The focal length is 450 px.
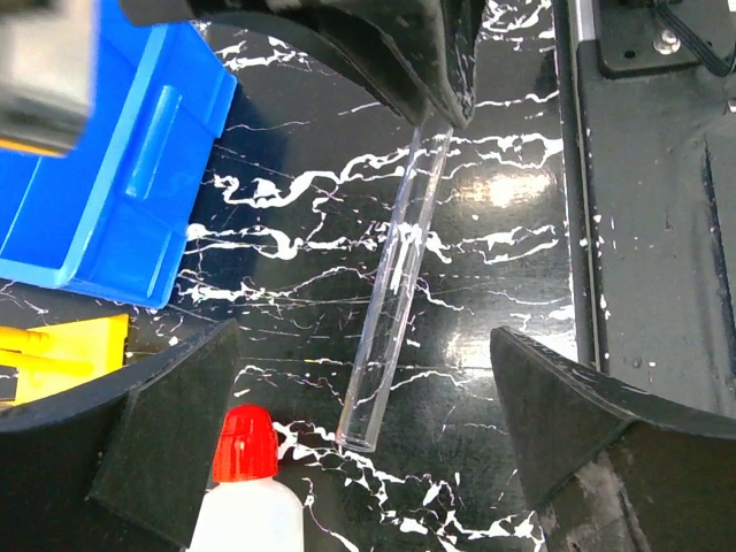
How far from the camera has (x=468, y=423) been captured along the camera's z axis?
248 mm

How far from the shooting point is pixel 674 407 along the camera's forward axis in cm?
8.5

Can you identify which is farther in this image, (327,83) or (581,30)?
(327,83)

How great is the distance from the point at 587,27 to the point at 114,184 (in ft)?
1.019

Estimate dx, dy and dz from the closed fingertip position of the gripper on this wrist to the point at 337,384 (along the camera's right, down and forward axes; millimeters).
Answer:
(-18, 44, 122)

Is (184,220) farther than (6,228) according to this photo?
No

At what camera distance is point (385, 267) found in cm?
16.8

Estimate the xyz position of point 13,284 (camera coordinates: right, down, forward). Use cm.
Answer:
(-28.8, 0.4, 35.8)

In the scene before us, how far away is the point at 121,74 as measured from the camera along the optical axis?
344 millimetres

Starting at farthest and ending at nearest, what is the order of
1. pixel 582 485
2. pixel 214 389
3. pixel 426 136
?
pixel 426 136
pixel 214 389
pixel 582 485

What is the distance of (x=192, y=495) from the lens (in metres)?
0.112

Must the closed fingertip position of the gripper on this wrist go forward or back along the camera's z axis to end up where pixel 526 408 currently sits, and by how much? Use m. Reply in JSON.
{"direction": "back", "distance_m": 0.033}

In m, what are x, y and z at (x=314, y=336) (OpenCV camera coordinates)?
(-0.035, 0.035, 0.283)

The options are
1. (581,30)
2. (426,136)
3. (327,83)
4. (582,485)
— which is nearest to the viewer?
(582,485)

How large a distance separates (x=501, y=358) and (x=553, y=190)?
17.1cm

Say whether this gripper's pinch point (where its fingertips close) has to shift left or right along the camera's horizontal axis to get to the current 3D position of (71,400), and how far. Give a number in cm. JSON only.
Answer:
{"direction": "left", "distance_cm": 5.3}

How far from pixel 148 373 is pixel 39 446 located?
39 mm

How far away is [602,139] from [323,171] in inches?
7.03

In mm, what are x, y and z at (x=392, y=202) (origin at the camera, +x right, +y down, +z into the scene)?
(15, -50, 294)

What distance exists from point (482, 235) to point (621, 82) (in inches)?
5.10

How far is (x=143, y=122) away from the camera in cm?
26.2

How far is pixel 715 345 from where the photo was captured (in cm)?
22.6

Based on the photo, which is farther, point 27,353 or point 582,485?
point 27,353

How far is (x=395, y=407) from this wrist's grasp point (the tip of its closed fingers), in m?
0.125

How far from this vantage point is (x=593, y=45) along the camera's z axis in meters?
0.287

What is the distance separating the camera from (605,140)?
0.268 meters

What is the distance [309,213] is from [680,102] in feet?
0.775
